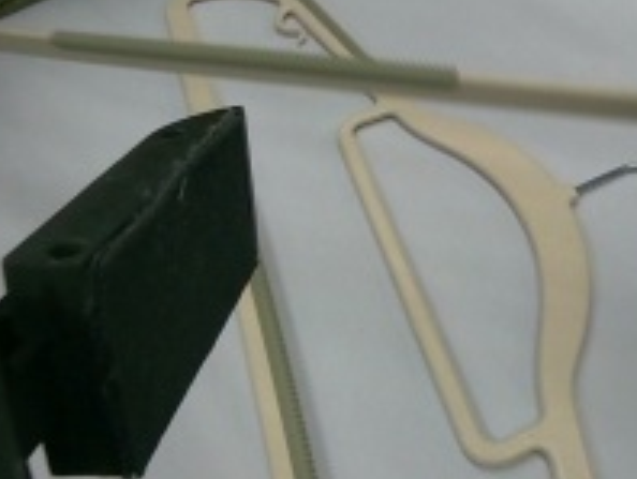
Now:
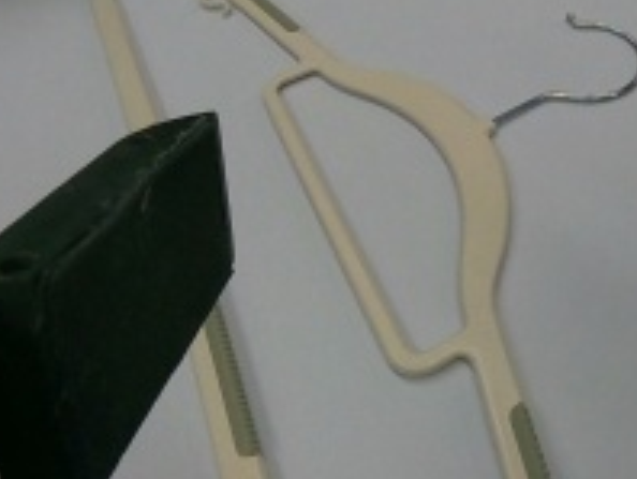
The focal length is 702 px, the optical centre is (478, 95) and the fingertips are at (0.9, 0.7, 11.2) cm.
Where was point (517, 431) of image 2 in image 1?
out of view
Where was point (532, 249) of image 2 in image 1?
[614, 336]
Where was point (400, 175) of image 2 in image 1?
[477, 238]
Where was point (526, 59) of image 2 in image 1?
[609, 124]
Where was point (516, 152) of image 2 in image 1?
[599, 226]
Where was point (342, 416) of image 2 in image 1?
out of view
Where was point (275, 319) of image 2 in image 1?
[346, 386]
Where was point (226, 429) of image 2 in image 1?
out of view
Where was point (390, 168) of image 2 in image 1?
[467, 230]
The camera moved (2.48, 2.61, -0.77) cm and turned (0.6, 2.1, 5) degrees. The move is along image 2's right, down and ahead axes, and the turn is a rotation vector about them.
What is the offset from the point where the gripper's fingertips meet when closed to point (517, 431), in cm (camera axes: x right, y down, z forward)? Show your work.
Match in image 1: out of view, so can't triangulate
Depth by eye ≈ 19.8 cm
Right of the camera = (x - centre x) * depth / focal length = (517 - 478) * 19.8 / 702 = 1.1 cm
Down from the camera = (y - centre y) * depth / focal length = (431 - 95) * 19.8 / 702 = 9.5 cm
From the fingertips = (right, down, depth) - fingertips = (1.1, 9.5, 19.8) - (0.9, 0.7, 11.2) = (0.2, 8.8, 8.6) cm
Between the fingers? no
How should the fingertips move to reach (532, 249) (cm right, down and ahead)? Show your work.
Match in image 1: (614, 336)
Lens distortion: small
With the camera's turn undone = (614, 336) rotated by (-0.6, -2.1, -5) degrees = (609, 331)
Parallax in y = 331 - 249 = 82 px
Pixels from centre = 331 - 95 = 236 px
Depth = (focal length * move down - pixels from centre * move ahead) / parallax = (702 * 2.61 - 236 * (-0.77)) / 82 = (1832.22 - (-181.72)) / 82 = 2013.94 / 82 = 24.6 cm
Right of the camera = (x - centre x) * depth / focal length = (532 - 478) * 24.6 / 702 = 1.9 cm
Down from the camera = (y - centre y) * depth / focal length = (249 - 95) * 24.6 / 702 = 5.4 cm
From the fingertips = (right, down, depth) - fingertips = (1.9, 5.4, 24.6) - (0.9, 0.7, 11.2) = (1.0, 4.7, 13.4) cm
Between the fingers? no
